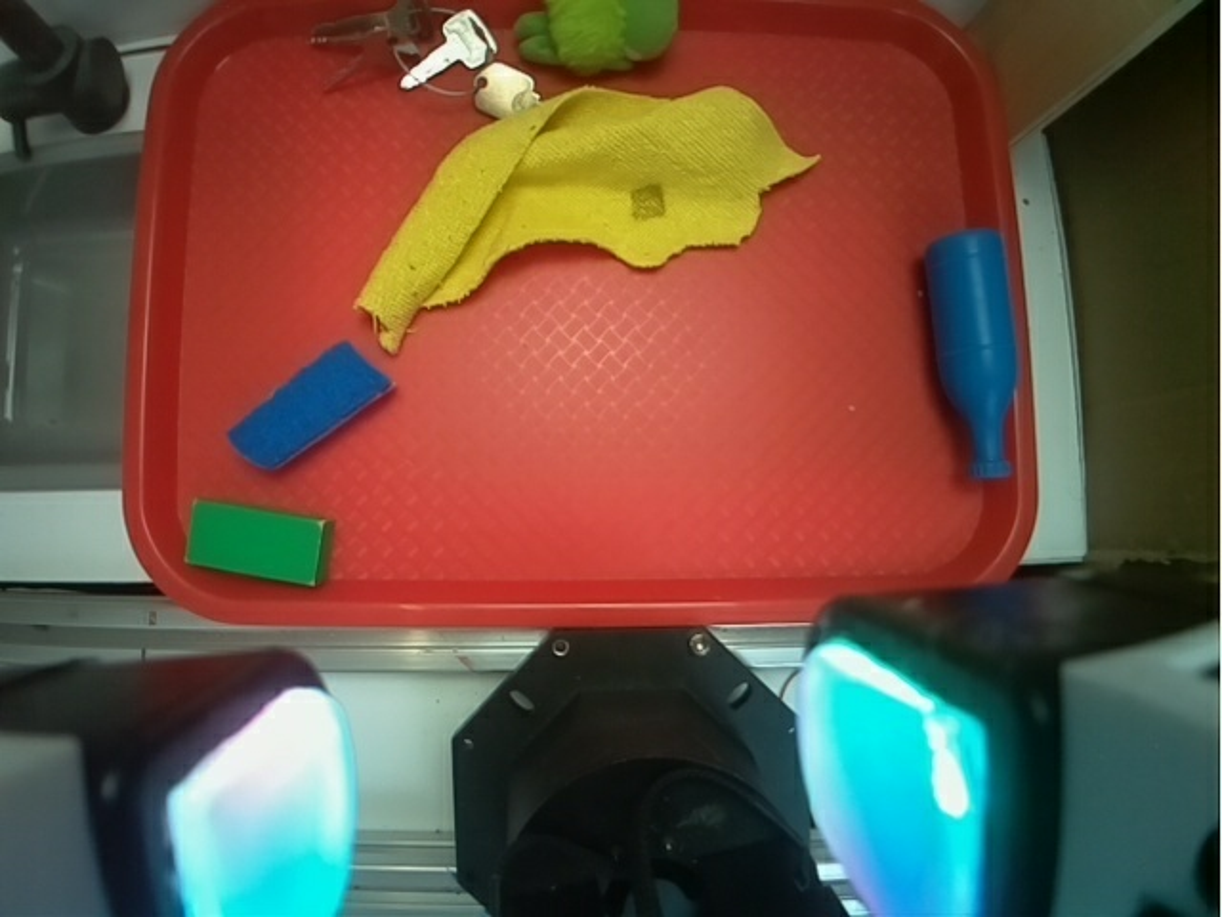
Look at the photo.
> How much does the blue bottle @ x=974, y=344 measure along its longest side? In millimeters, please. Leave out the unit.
121
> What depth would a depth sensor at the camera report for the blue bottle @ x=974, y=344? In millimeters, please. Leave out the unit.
293
